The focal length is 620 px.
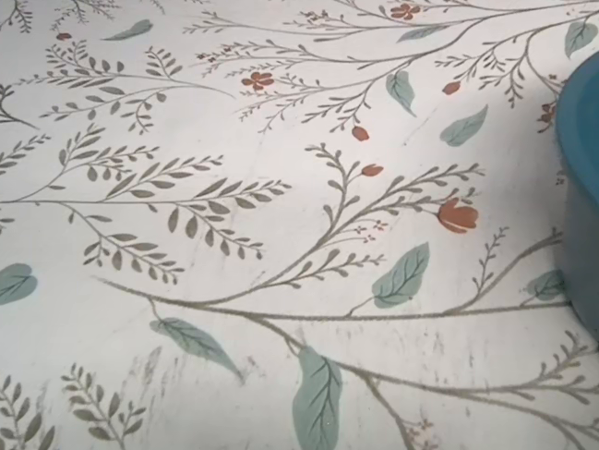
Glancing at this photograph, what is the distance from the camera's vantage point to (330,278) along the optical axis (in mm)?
229

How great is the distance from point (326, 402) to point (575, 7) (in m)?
0.250

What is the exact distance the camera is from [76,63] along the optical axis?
0.353 m

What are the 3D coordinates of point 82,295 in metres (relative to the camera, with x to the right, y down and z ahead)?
(-0.078, 0.024, 0.244)

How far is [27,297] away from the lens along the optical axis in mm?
247

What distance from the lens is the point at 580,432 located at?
177mm

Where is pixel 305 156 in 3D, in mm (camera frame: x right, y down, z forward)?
(5, -29, 275)

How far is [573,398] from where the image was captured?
18.3cm

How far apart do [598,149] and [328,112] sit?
133mm

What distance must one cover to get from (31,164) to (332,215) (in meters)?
0.146

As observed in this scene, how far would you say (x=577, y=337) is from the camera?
0.196 meters

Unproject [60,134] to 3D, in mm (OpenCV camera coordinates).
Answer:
(-112, -41, 313)

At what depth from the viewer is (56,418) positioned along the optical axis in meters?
0.211

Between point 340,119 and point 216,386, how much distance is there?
0.434 ft

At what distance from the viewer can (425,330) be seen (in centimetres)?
20.8

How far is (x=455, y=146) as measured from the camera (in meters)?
0.265
